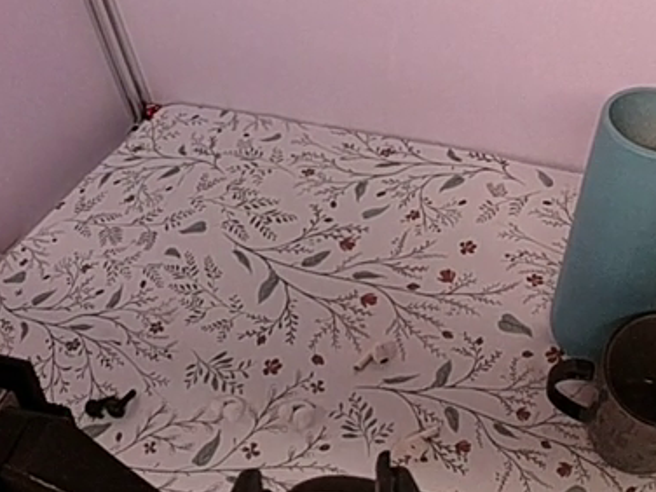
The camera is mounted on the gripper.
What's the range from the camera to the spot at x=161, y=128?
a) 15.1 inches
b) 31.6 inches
b)
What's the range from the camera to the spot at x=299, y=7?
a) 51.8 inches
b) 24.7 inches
b)
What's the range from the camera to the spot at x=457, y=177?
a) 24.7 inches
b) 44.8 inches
a)
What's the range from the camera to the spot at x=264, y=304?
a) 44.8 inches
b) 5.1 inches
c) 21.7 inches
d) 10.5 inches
c)
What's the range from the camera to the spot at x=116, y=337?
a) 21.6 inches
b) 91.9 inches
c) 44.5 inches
a)
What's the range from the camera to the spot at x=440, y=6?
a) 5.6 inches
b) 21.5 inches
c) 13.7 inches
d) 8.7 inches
b)
